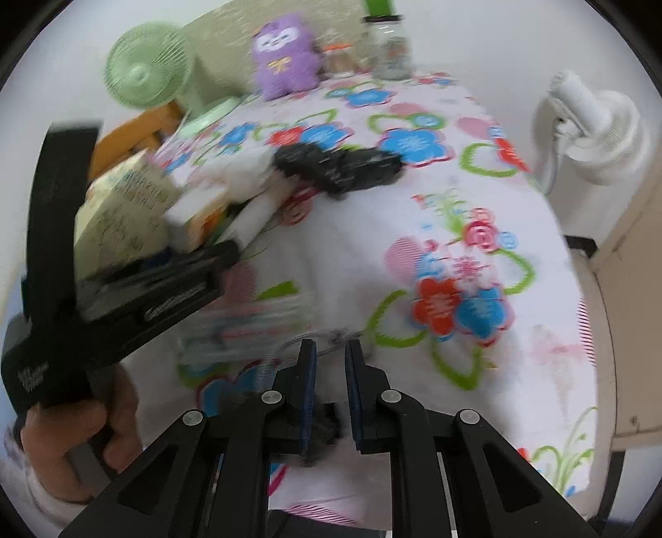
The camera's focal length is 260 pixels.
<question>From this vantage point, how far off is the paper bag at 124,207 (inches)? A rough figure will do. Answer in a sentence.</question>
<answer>The distance between the lens and the paper bag at 124,207 is 7 in.</answer>
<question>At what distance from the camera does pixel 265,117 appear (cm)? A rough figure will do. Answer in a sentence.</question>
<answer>The range from the camera to pixel 265,117 is 36 cm.</answer>
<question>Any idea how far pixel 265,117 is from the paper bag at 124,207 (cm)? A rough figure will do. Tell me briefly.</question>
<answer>Straight-line distance, pixel 265,117 to the paper bag at 124,207: 30 cm.</answer>
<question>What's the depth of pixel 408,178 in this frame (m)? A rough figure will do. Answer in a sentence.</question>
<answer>In camera coordinates, pixel 408,178 has a depth of 0.21 m.</answer>
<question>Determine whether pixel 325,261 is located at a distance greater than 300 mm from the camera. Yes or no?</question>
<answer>no</answer>
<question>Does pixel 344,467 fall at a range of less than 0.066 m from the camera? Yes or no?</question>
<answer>no</answer>
